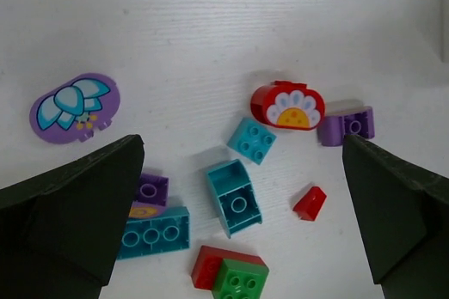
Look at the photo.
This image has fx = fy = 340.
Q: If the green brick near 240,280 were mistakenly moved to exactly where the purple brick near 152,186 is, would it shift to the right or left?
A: left
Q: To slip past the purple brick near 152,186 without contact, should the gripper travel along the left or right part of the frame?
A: right
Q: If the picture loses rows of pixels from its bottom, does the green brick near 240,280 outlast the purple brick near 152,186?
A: no
